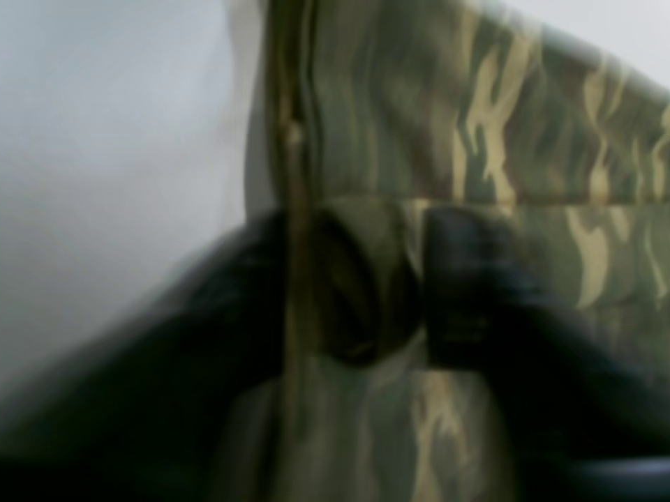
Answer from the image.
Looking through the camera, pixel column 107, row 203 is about 87 millimeters away.
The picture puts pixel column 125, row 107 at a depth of 90 millimeters.
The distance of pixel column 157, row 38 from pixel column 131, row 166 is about 31 millimeters.
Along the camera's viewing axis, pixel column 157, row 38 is 93 millimeters out.
